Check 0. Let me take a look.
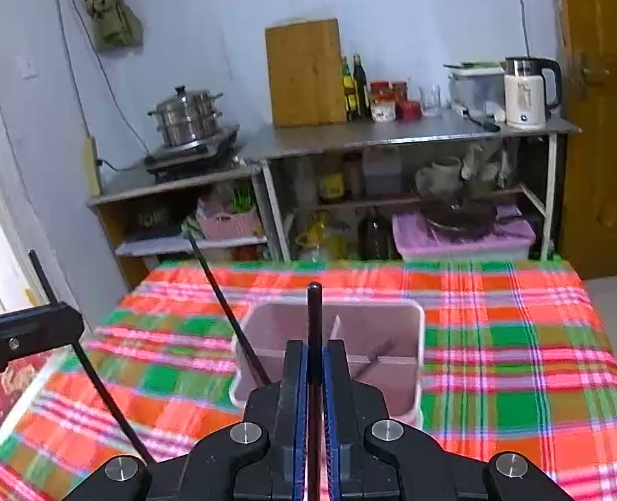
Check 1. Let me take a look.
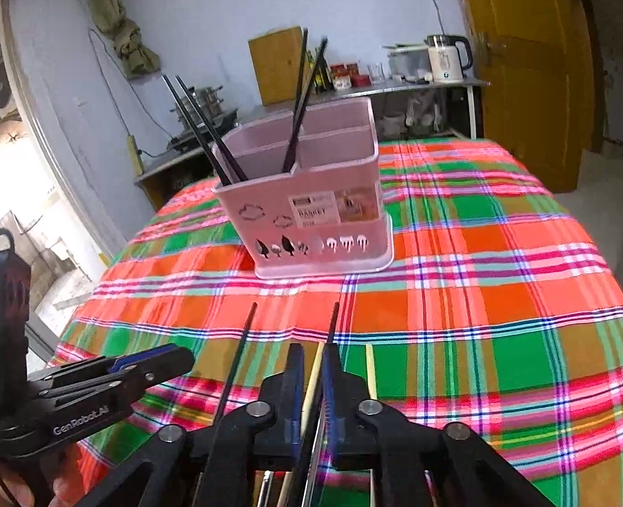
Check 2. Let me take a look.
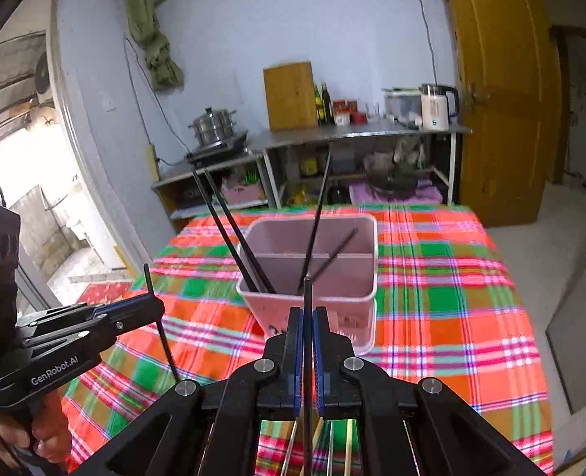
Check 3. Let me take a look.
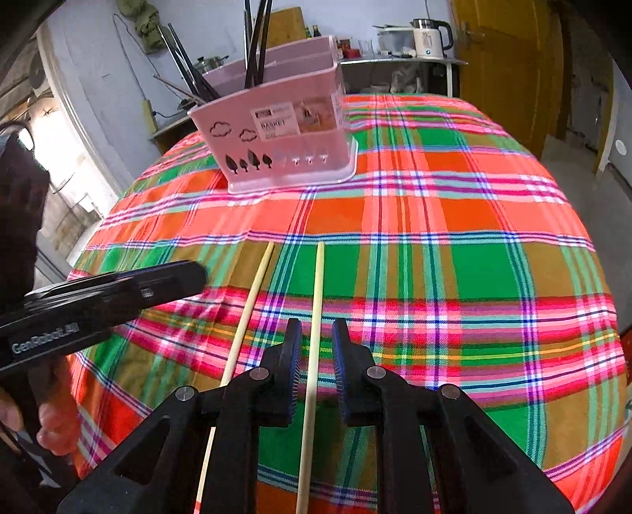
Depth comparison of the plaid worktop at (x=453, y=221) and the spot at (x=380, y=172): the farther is the spot at (x=380, y=172).
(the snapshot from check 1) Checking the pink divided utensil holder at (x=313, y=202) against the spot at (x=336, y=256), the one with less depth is the pink divided utensil holder at (x=313, y=202).
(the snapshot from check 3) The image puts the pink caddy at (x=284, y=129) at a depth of 19.0 cm.
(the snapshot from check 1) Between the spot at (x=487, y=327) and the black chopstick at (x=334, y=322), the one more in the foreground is the spot at (x=487, y=327).
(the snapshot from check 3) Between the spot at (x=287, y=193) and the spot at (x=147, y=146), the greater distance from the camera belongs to the spot at (x=147, y=146).
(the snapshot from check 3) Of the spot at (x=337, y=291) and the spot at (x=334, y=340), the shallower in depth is the spot at (x=334, y=340).
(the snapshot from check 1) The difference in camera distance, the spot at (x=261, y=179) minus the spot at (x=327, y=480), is 9.2 cm.
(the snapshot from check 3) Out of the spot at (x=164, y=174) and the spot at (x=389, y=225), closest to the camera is the spot at (x=389, y=225).
